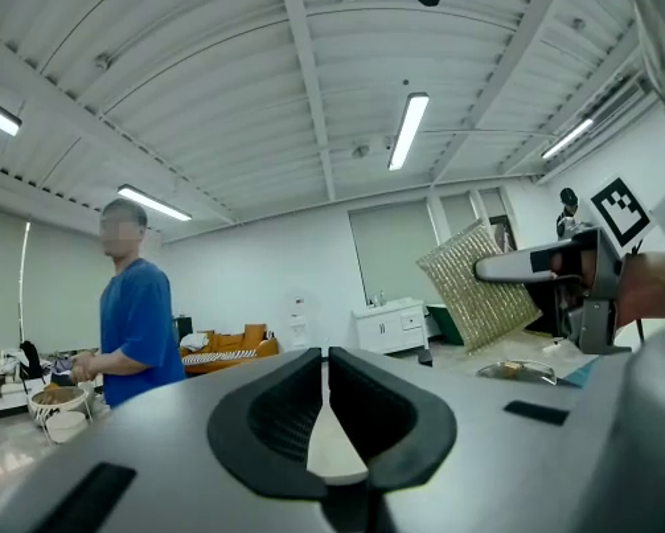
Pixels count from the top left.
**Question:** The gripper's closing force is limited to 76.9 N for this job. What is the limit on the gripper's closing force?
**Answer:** 76.9 N

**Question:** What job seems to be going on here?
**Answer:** Someone seems to be using hand-held grippers to handle a pale tool and a bubbly-looking sheet.

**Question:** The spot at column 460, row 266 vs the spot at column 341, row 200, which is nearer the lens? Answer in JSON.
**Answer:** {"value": "spot at column 460, row 266"}

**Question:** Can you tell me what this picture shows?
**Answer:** It shows a wide-angle view of a bright white room from a gripper holding a pale, flat-ended tool, with a person in a blue shirt on the left and another gripper holding a textured, bubbly-looking sheet on the right.

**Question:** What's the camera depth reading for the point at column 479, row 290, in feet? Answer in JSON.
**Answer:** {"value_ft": 0.6}

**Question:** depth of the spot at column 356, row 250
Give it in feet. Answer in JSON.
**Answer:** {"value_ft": 11.4}

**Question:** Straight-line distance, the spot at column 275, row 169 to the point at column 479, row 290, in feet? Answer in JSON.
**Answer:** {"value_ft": 9.2}

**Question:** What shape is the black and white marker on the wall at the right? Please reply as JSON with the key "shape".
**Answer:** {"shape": "square"}

